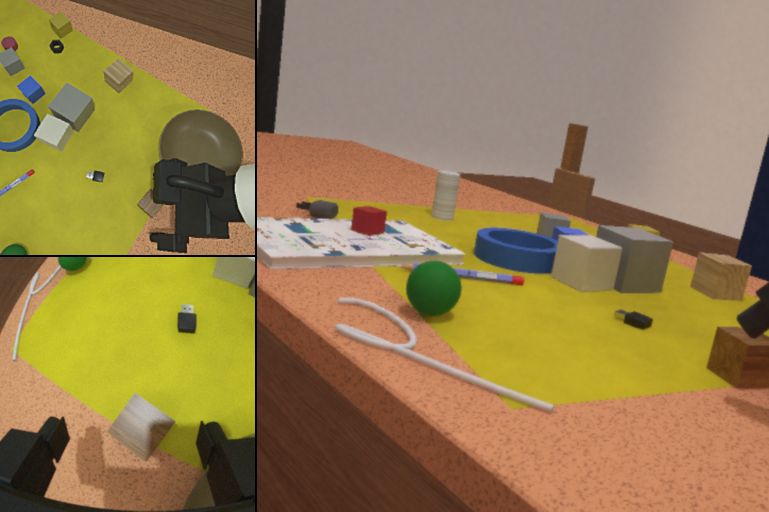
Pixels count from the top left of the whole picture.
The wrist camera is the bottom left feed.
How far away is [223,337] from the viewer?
15.4 cm

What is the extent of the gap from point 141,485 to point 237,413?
10.9 cm

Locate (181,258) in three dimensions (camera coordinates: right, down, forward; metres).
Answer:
(0.066, -0.169, 0.188)

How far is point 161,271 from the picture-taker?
187mm

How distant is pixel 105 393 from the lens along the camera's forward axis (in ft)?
0.544

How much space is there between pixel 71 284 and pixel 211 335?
0.192 m

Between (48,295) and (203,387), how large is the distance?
236 mm

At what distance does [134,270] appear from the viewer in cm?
19.6

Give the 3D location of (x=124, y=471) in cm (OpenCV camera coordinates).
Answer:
(-0.5, 7.8, 14.7)

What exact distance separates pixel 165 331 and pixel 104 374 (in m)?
0.073

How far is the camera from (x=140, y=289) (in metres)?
0.186

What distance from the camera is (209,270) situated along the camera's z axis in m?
0.175

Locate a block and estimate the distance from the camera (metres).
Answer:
(140, 427), 0.118 metres

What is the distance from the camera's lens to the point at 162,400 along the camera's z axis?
0.503ft

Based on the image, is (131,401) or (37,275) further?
(37,275)

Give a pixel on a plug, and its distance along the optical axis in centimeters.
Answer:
(187,319), 15.6 centimeters

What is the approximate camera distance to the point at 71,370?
179 mm

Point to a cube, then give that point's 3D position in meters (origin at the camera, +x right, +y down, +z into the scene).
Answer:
(236, 269), at (0.117, -0.132, 0.143)

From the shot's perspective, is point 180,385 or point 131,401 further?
point 180,385
